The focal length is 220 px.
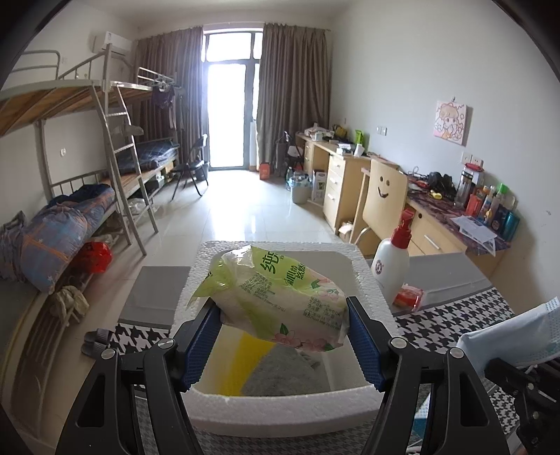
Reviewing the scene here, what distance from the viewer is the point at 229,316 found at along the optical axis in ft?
0.35

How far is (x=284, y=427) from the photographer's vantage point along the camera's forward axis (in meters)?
0.09

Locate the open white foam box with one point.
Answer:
[280,410]

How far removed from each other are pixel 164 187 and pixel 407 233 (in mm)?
3395

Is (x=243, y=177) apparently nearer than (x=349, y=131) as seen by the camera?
No

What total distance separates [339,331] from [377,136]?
243.5cm

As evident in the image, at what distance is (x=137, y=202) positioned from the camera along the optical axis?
1.87 meters

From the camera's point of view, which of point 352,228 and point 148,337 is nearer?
point 148,337

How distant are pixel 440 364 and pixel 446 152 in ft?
5.55

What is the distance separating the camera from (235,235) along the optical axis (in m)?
1.95

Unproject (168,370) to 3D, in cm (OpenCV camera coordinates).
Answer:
(-4.1, 4.6, 6.0)

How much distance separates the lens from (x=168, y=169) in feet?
9.02

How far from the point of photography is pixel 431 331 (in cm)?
31.2

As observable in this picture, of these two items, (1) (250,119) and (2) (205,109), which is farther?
(1) (250,119)

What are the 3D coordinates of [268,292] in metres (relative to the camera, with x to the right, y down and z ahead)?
(-0.006, 0.024, 0.107)

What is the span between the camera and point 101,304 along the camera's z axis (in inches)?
43.00

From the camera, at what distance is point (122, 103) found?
113.9cm

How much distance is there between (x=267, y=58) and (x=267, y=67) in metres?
0.16
